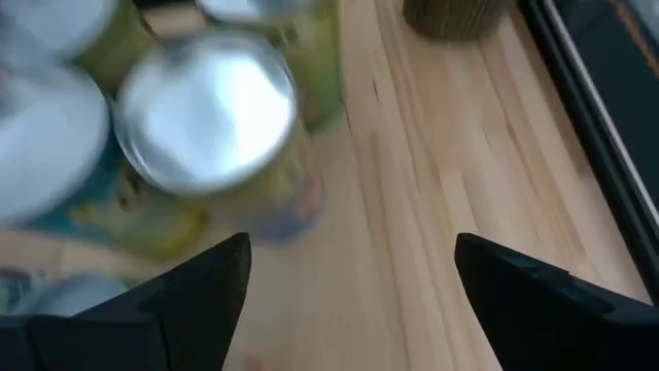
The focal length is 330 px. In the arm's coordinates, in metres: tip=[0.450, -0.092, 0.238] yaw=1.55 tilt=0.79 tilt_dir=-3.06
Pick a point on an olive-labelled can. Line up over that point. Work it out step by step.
Olive-labelled can: at (76, 195)
Spot straight below the gripper: (362, 307)
Offset right in the picture ≈ -0.103 m
Offset up in the picture ≈ 0.020 m
Picture right, in the arm's axes = (cos(yaw), sin(yaw)) = (cos(1.55), sin(1.55)) = (0.021, 1.000)
Picture up, in the arm's axes = (-sin(yaw), cos(yaw)) = (-1.000, 0.021)
Move = offset right × picture right + offset up × picture up = -0.103 × (0.021, 1.000) + 0.020 × (-1.000, 0.021) = (-0.022, -0.103) m
Target = tip + move = (0.450, -0.092) + (-0.022, -0.103) = (0.428, -0.195) m
Distance to move = √((-0.022)² + (-0.103)²) = 0.105 m
Lined up before the move (within 0.02 m)? 0.105 ≥ 0.02, so no
